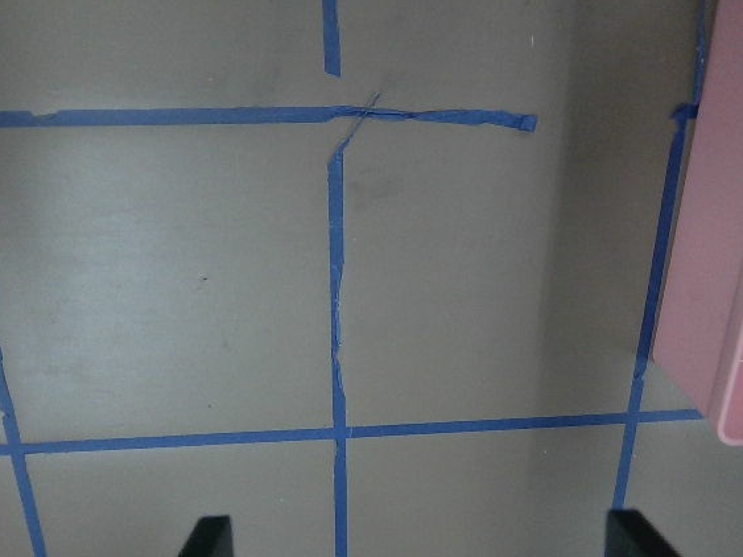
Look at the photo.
How far must you still advance to be level with the pink tray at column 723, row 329? (Unit: inches) Number only.
9.1
Please report the left/right offset of the pink tray from the gripper. (Unit: inches)
right 8.3
How far up or down in the gripper frame must the TCP shift to be aligned with the pink tray? (Unit: inches)
up 0.6
